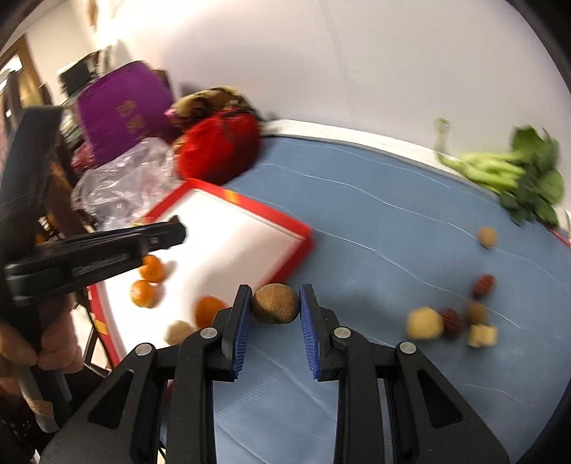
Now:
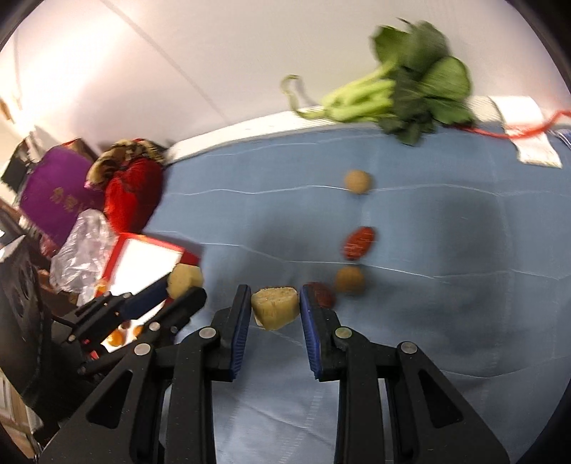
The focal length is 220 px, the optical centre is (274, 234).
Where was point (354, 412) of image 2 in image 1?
on the gripper
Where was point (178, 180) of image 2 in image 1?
[285, 155]
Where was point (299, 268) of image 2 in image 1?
[435, 292]
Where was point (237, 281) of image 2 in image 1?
[366, 286]
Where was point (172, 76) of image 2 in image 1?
[327, 54]
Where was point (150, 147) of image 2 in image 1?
[252, 109]
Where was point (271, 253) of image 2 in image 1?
[409, 270]
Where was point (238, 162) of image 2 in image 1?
[372, 168]
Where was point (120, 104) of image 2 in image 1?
[241, 53]
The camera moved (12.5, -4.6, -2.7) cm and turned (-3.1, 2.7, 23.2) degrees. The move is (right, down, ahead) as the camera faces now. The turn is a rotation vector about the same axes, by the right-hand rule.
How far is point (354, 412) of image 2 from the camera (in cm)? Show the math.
Match in image 1: it moves with the camera, so can't triangulate
Estimated depth ≈ 4.2 cm
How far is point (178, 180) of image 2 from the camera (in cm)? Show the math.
Match in image 1: (285, 155)
Lens distortion: too large to triangulate
Estimated depth ≈ 37.9 cm
